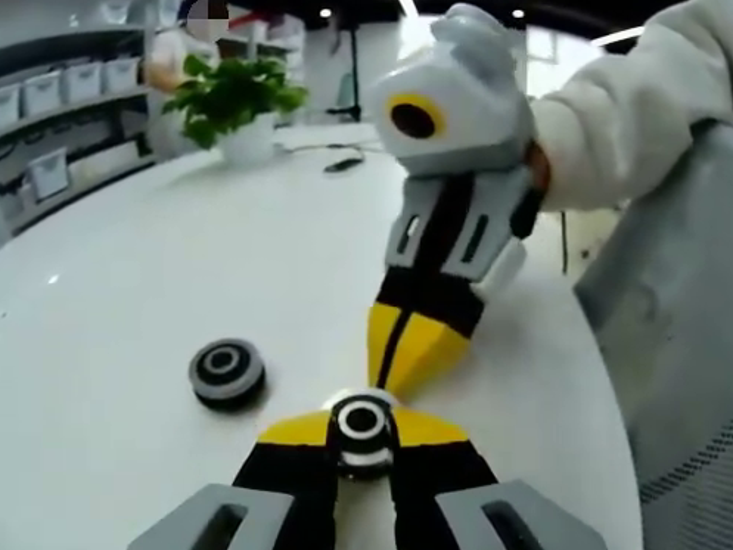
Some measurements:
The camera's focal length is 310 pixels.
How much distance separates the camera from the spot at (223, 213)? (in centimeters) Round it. Roughly 41 cm from the viewpoint.
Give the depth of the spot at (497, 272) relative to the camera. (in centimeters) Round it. 13 cm, roughly.
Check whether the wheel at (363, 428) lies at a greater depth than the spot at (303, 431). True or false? True
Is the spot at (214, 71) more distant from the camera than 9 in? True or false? True
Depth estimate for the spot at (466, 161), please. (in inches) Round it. I'd say 6 in.
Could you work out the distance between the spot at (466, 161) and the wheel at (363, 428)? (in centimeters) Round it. Straight line: 14 cm.
